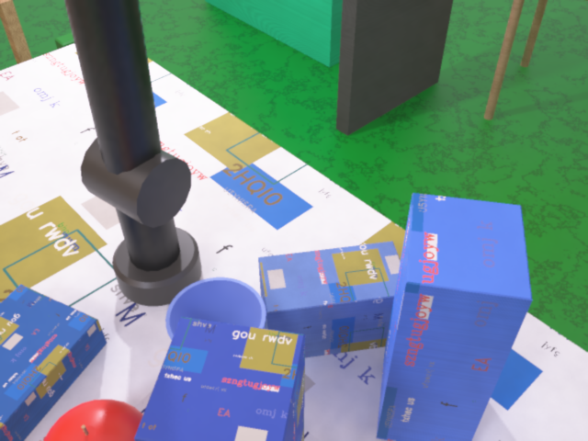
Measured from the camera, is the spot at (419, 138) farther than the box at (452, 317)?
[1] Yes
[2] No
1
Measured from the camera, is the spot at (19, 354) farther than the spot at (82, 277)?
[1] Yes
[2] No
2
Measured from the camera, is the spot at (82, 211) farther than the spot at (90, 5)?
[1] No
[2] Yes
2
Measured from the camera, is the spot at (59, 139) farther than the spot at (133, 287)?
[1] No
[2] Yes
2
